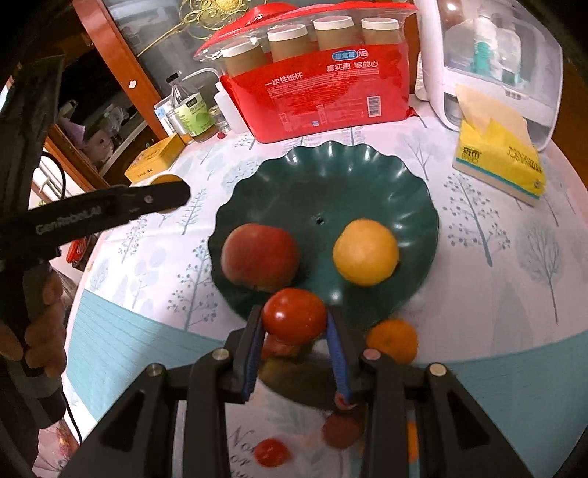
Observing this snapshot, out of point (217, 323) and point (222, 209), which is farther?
point (222, 209)

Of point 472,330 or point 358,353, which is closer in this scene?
point 358,353

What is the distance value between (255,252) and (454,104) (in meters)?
0.354

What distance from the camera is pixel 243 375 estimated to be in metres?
0.069

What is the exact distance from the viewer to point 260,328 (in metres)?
0.103

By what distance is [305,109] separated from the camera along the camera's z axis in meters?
0.293

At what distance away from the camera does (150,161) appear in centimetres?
44.1

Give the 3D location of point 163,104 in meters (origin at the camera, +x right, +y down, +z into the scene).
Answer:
(-0.365, -0.411, 0.442)

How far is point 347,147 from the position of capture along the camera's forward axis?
261mm

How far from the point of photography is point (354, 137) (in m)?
0.307

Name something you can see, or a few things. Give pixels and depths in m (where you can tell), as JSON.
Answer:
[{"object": "plate", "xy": [331, 177], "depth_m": 0.264}, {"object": "small tomato", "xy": [272, 452]}, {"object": "red tomato", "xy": [294, 316], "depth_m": 0.103}, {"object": "apple", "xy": [259, 257], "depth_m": 0.169}, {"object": "brownish fruit", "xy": [340, 428], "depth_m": 0.117}, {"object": "yellow orange", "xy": [366, 252], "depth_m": 0.158}]

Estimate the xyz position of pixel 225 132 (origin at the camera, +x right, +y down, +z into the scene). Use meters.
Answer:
(-0.163, -0.283, 0.456)

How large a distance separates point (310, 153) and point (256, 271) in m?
0.187

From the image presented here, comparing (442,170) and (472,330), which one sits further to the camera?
(442,170)

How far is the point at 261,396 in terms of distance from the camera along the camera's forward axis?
6.58 inches

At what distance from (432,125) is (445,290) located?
0.945 feet

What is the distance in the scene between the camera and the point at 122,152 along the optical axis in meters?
1.005

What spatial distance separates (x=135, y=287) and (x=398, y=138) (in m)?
0.463
